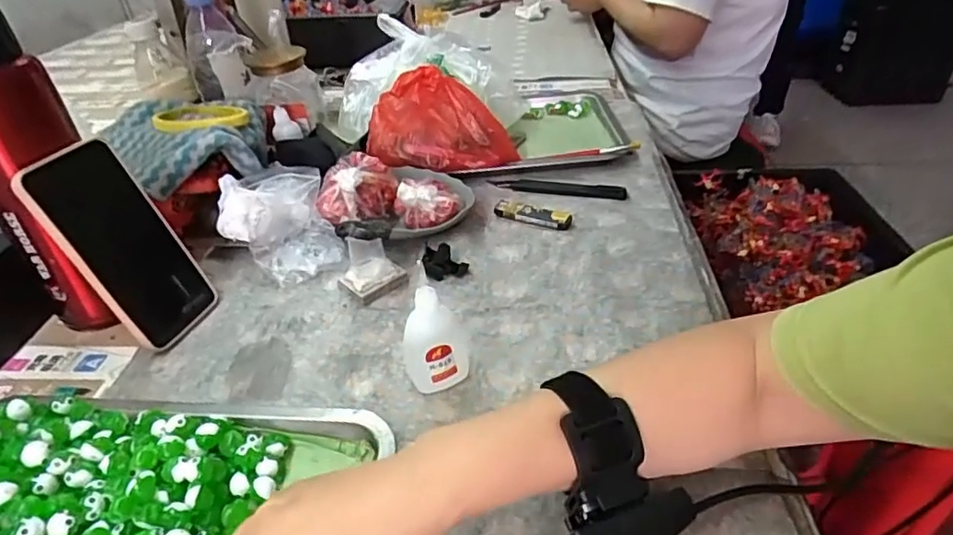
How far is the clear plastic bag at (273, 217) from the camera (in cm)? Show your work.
Edge pixels: (216, 226), (334, 226)
Actual size ≈ 11.2 cm
Apparent size = 334 − 216 = 118 px
Focal length ≈ 590 px
Distance = focal length × actual size ÷ apparent size = 590 × 11.2 ÷ 118 = 56.0 cm
